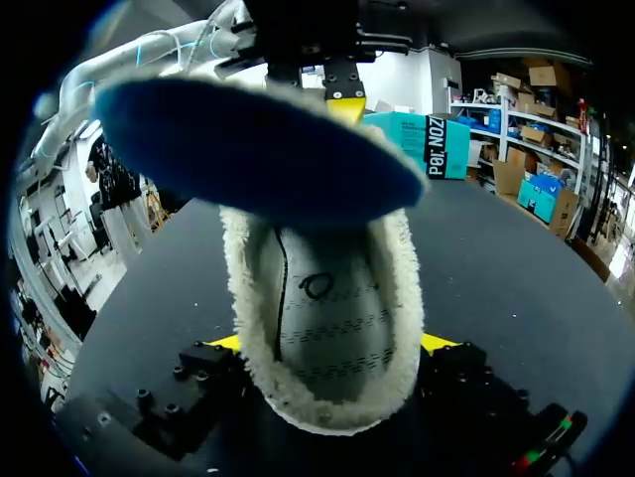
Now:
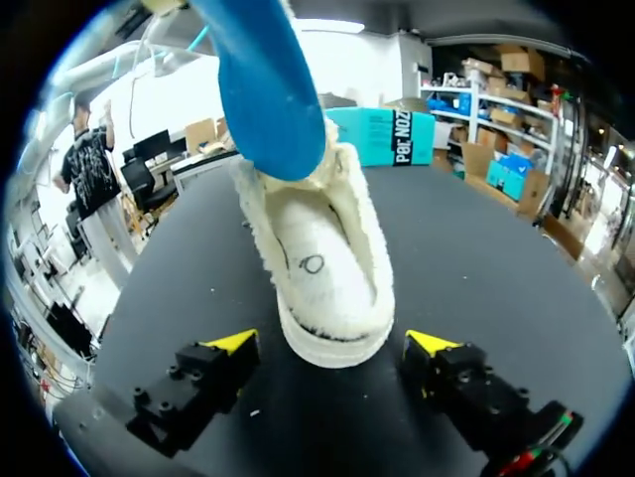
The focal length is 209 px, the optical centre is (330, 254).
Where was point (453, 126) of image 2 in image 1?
[484, 144]
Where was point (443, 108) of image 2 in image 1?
[473, 126]
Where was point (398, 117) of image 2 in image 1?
[431, 125]
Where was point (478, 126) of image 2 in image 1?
[508, 145]
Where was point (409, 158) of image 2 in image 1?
[442, 171]
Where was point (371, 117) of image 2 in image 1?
[403, 123]
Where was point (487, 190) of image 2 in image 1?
[519, 210]
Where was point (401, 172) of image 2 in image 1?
[434, 185]
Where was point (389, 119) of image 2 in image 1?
[422, 126]
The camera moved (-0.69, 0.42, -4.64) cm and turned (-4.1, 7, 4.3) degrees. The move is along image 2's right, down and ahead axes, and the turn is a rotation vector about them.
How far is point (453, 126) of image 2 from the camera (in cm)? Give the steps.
In image 1: (484, 144)
Lens distortion: too large to triangulate
Depth by eye: about 214.1 cm
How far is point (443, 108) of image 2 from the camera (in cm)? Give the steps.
In image 1: (473, 126)
Lens distortion: too large to triangulate
Depth by eye: about 220.3 cm
